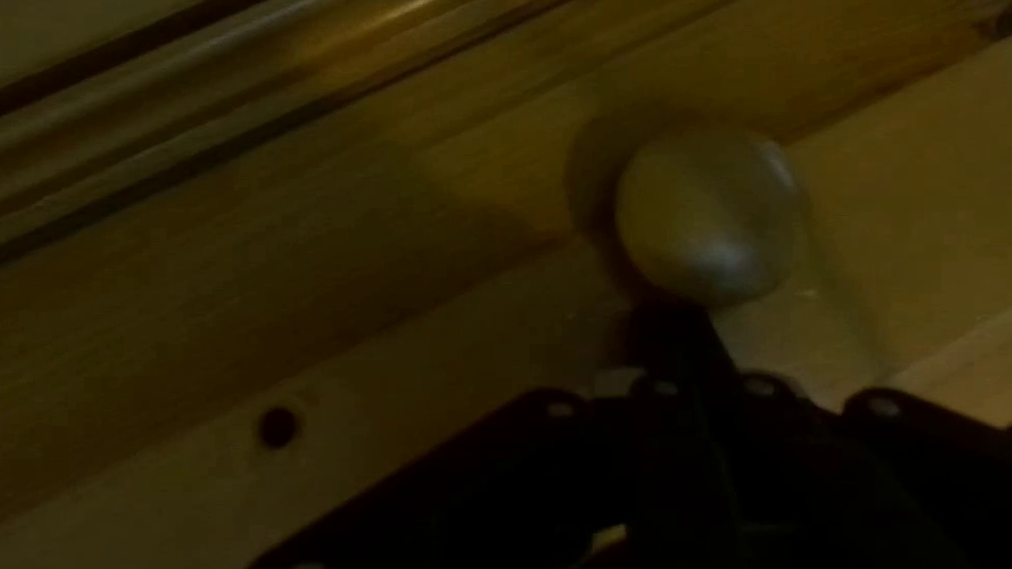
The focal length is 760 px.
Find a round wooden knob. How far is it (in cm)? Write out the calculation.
Location: (709, 200)
Edges: (616, 216), (802, 216)
Size in the image = 802 - 616 = 186 px
True size: about 4.0 cm
Depth = focal length * true size / size in the image = 760 * 4.0 / 186 = 16.3 cm
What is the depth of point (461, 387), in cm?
16.0
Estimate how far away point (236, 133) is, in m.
0.182
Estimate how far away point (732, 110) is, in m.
0.186
